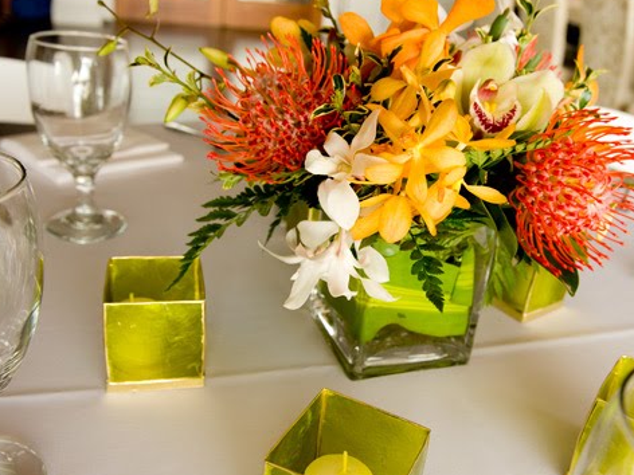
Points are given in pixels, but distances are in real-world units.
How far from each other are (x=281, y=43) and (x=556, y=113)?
21 cm

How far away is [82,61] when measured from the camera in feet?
2.61

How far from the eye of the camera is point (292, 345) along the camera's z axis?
2.10 feet

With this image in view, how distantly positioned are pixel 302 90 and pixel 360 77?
0.05 metres

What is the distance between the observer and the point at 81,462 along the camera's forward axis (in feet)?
1.62

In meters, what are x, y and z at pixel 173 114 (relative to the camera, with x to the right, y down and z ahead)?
(-0.12, -0.10, 0.61)

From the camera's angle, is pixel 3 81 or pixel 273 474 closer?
pixel 273 474

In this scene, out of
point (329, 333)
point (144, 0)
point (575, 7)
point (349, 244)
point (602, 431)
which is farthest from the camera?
point (144, 0)

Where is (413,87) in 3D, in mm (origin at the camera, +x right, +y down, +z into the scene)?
(61, -96, 454)

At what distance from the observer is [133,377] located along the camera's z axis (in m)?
0.56

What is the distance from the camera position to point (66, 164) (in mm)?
811

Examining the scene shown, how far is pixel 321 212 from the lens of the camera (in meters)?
0.58

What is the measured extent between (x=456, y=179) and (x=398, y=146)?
4 cm

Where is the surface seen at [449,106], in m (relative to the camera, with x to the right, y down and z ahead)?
(0.08, -0.08, 0.43)

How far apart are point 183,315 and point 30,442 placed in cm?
13

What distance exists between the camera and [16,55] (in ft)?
14.7

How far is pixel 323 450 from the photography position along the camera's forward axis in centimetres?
49

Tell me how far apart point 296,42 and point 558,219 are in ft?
0.79

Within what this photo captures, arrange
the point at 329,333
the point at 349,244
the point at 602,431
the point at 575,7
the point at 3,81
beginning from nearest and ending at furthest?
the point at 602,431
the point at 349,244
the point at 329,333
the point at 3,81
the point at 575,7

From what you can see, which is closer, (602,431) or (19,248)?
(602,431)

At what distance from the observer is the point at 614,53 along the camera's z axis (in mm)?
3138

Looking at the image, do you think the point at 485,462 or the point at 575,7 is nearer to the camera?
the point at 485,462

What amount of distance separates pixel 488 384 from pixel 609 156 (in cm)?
22
